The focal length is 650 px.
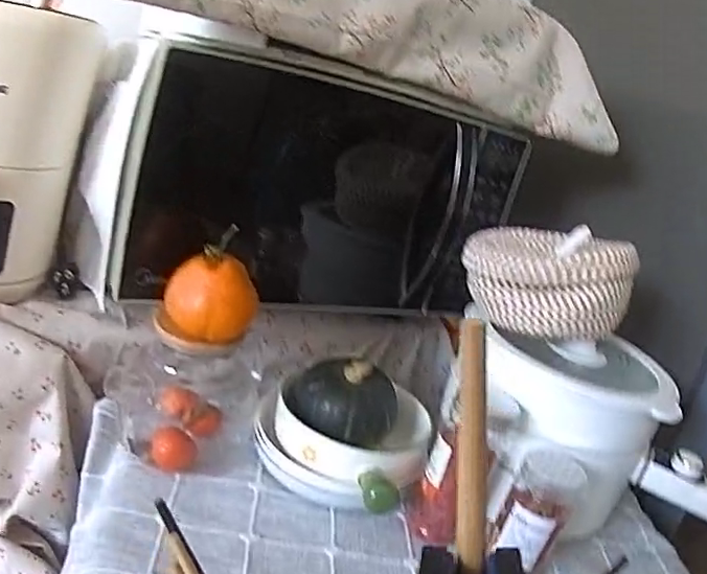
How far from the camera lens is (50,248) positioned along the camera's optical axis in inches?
24.24

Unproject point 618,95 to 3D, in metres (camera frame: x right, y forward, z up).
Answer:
(0.363, 0.841, 0.287)

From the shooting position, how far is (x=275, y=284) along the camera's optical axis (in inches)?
26.28

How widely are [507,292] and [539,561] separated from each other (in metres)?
0.25

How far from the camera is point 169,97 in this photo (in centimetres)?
52.9

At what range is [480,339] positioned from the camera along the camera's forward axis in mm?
145

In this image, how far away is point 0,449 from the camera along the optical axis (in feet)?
1.84

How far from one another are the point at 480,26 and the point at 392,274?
0.29m

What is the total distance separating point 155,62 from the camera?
520 mm

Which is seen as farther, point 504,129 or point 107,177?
point 504,129

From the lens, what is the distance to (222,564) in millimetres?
456

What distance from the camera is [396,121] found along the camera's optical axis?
25.54 inches

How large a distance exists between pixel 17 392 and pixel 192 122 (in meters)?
0.29

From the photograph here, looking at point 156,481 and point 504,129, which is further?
point 504,129

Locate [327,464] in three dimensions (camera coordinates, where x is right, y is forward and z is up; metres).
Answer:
(-0.024, 0.537, -0.150)

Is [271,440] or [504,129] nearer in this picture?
[271,440]

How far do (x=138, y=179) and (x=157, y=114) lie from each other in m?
0.06
